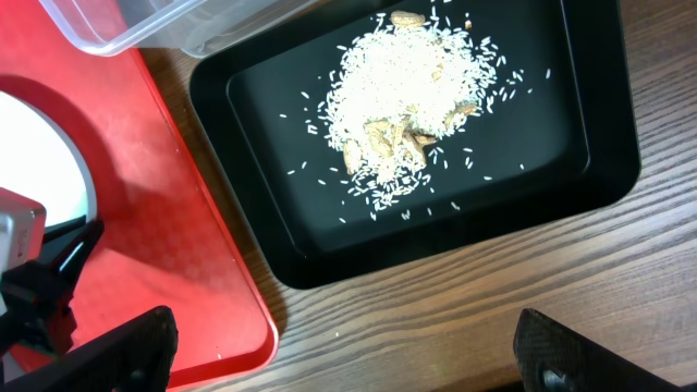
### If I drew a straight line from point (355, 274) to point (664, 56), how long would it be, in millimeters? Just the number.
270

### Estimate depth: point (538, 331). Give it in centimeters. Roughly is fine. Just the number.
8

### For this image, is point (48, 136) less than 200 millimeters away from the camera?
No

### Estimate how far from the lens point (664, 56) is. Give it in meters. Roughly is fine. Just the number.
0.24

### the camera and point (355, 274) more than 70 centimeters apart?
No

